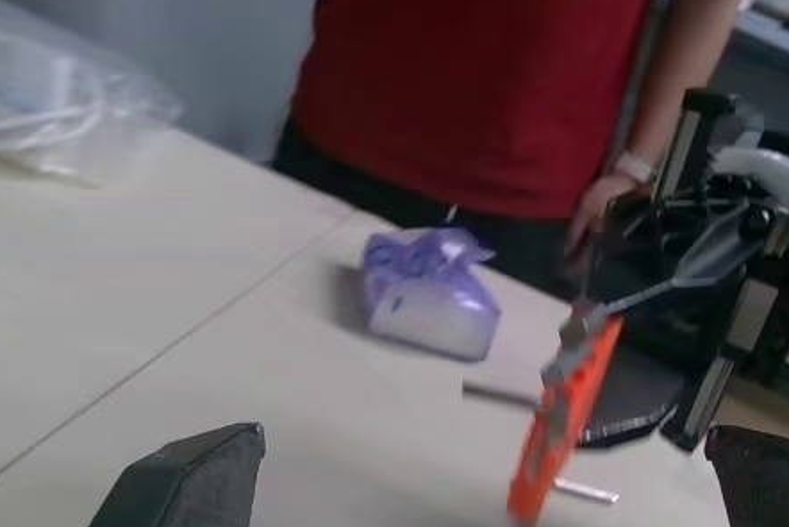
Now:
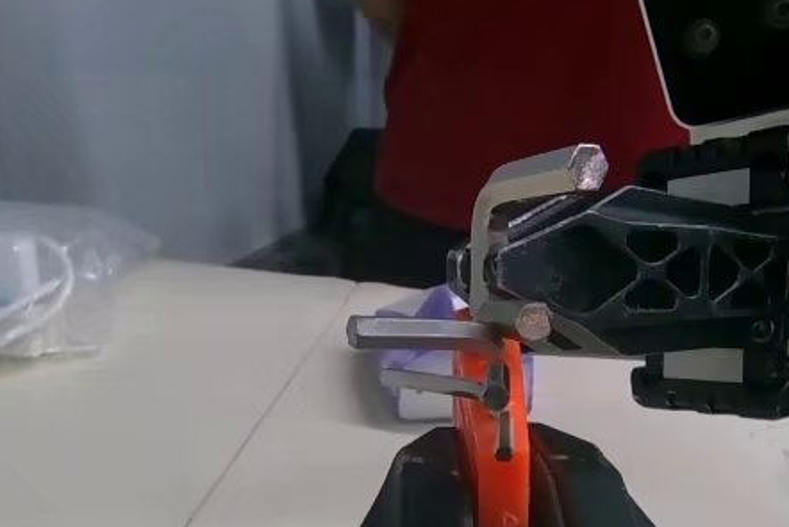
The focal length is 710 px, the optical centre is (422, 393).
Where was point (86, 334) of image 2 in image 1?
[96, 168]
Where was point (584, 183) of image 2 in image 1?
moved
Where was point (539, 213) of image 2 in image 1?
moved
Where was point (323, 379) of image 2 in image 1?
[307, 277]
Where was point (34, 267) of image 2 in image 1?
[66, 87]
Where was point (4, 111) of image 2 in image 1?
out of view
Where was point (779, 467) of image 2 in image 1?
[678, 469]
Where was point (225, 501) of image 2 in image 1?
[200, 344]
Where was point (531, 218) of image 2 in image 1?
moved
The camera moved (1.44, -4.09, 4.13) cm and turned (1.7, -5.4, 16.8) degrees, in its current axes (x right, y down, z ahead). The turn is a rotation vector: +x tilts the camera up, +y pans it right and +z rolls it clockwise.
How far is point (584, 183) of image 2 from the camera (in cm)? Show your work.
In image 1: it moved, so can't triangulate
Depth ≈ 10.5 cm
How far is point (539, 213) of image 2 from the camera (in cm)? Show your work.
In image 1: it moved, so can't triangulate
Depth ≈ 10.3 cm
